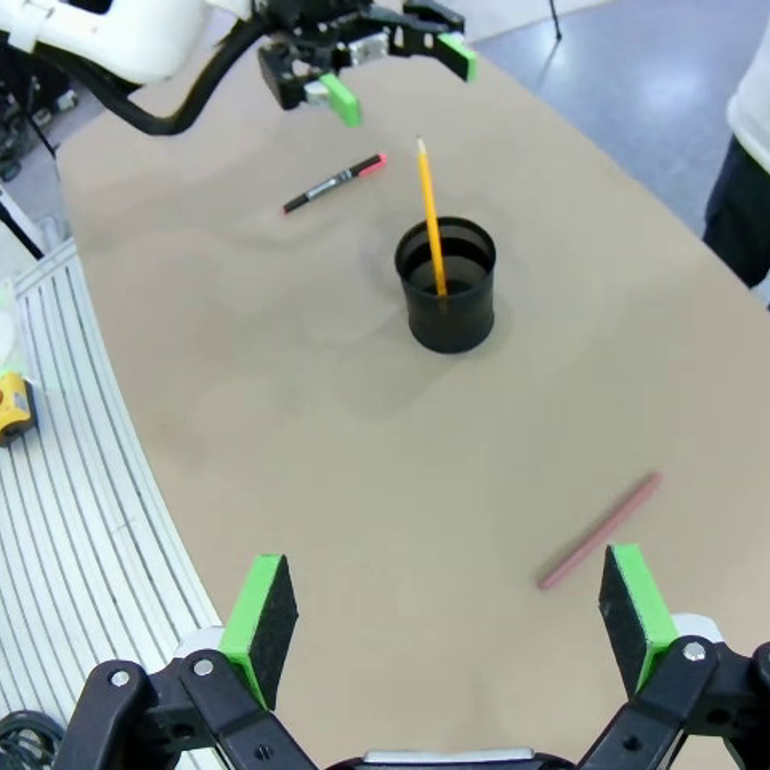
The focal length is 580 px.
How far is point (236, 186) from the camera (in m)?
0.647
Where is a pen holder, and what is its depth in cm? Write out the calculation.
Pixel: (446, 324)
Endpoints: (445, 217), (445, 352)
Span in pixels = 352 − 217 = 135 px
Physical span ≈ 12.1 cm
Depth = focal length × physical span ÷ span in pixels = 580 × 12.1 ÷ 135 = 52.0 cm
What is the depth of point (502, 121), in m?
0.658
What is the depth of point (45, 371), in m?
0.726
